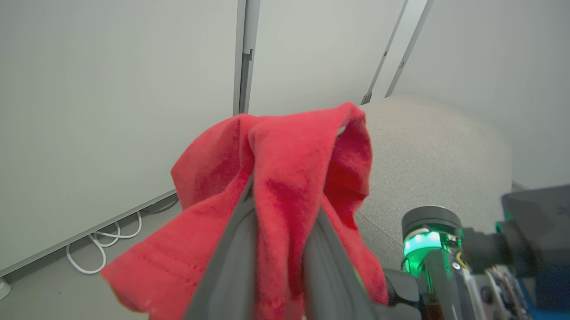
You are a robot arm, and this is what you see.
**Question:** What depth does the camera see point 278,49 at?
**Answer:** That's 73.3 cm.

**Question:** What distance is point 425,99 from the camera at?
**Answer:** Looks like 110.1 cm.

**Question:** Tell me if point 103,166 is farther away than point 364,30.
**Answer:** Nope.

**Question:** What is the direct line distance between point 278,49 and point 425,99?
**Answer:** 83.9 cm

